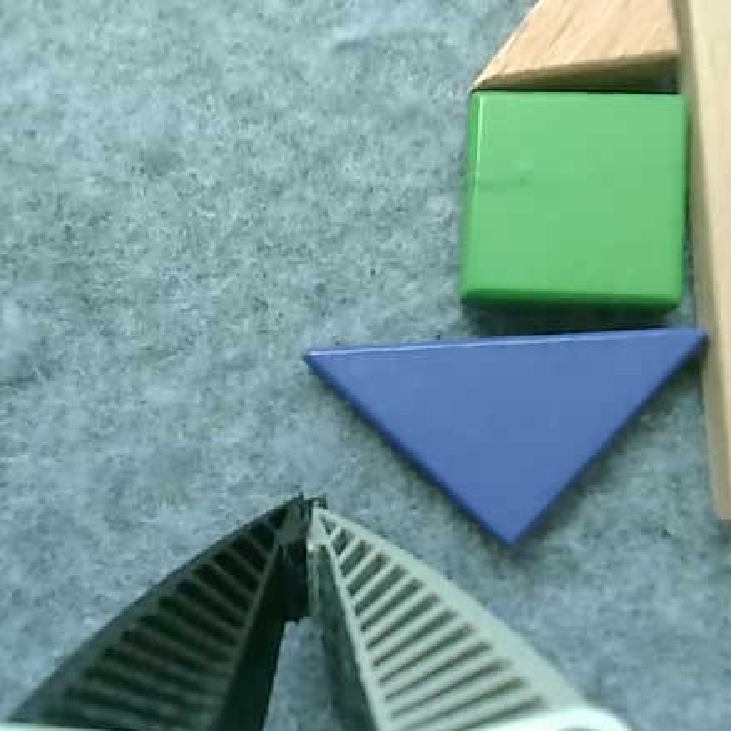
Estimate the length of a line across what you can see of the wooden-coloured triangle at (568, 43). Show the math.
True span ≈ 2.7 cm
Edge pixels: (503, 45), (678, 41)
Span in the image = √((678 − 503)² + (45 − 41)²) = 175 px
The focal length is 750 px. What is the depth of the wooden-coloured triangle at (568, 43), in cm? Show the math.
Distance from the camera = focal length × true span ÷ span in the image = 750 × 2.7 ÷ 175 = 11.6 cm
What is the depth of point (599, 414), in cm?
11.5
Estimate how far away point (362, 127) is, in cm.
13.1
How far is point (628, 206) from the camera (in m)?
0.117
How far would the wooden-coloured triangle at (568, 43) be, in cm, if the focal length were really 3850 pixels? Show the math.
Distance from the camera = focal length × true span ÷ span in the image = 3850 × 2.7 ÷ 175 = 59.4 cm
